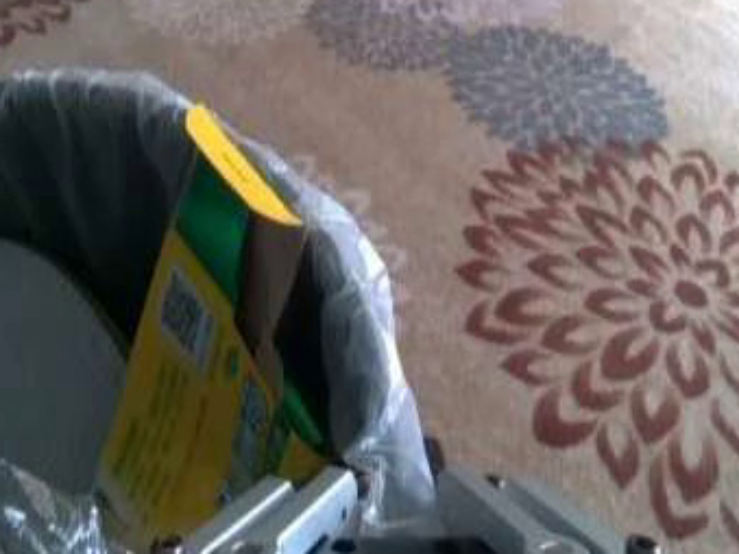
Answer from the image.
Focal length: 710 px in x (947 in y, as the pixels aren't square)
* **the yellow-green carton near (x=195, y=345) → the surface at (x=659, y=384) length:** 676 millimetres
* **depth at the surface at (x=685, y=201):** 995 millimetres
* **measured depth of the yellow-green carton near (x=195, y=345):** 201 millimetres
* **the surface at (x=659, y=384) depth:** 771 millimetres
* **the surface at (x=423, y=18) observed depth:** 1297 millimetres
